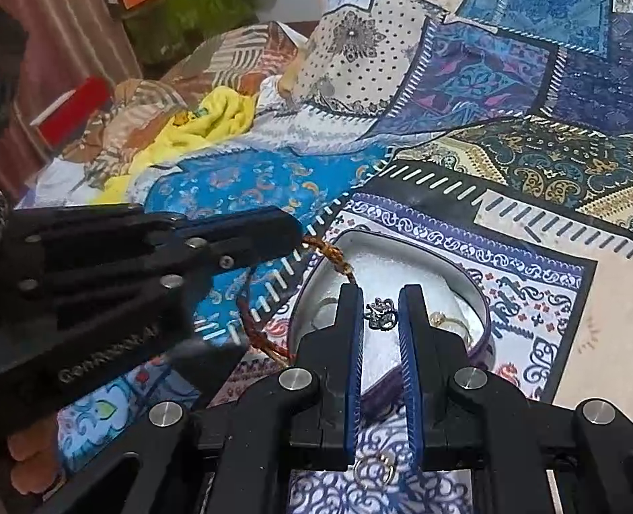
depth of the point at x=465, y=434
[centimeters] 7.0 cm
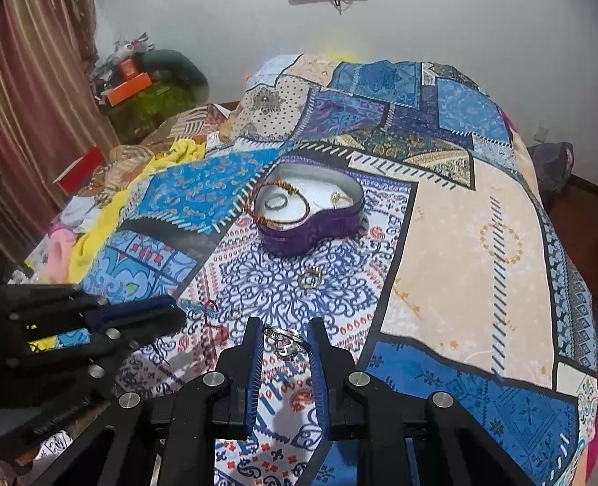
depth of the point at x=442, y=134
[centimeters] 53.5 cm
